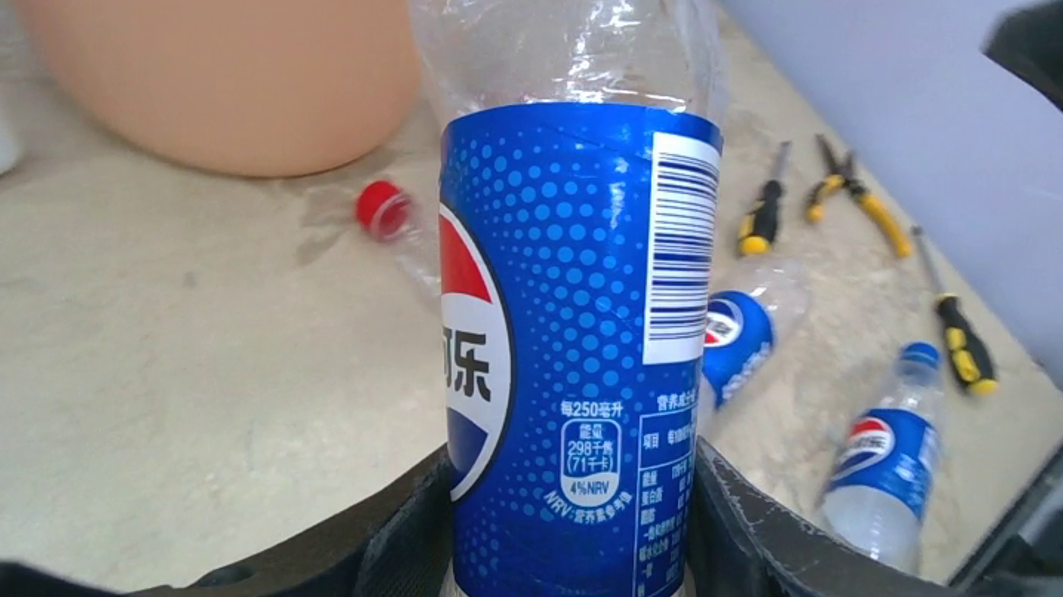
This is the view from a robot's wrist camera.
Which way does the bottle @ [874, 502] travel if it's shoved outward, away from the photo's middle, left or right? right
Would the left-right distance between the bottle @ [874, 502] and the red cap @ [385, 202] start shrinking if the bottle @ [874, 502] rolled toward the right of the picture? no
